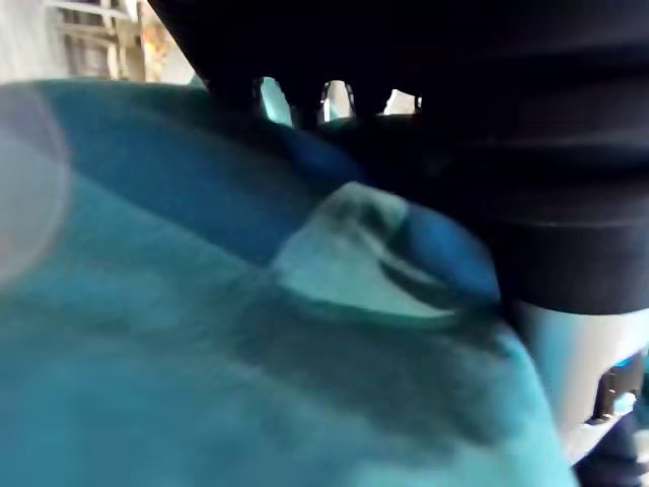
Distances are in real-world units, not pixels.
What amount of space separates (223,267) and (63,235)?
3.7cm

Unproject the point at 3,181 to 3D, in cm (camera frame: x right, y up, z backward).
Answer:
(-8.0, 1.7, -7.4)

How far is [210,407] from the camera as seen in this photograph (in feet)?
0.186

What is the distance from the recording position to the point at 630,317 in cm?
7.7

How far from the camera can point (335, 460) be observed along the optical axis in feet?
0.197

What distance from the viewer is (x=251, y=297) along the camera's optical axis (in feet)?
0.244

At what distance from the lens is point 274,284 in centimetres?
7.8

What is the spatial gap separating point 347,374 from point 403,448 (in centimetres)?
1.9

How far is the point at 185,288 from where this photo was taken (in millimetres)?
72

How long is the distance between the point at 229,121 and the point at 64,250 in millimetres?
54

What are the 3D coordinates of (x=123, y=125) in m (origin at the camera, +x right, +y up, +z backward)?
(-0.057, 0.034, -0.083)

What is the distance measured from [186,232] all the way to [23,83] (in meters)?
0.062

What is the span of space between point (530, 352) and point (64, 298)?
0.107 meters

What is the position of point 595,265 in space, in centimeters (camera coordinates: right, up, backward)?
(6.0, -0.3, -7.0)

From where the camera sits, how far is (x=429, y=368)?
0.077 metres

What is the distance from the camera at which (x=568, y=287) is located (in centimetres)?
7.0

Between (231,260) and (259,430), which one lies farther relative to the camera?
(231,260)

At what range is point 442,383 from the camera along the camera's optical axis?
0.075 m

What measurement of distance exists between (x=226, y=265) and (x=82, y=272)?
0.030 meters

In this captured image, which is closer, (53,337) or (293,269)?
(53,337)
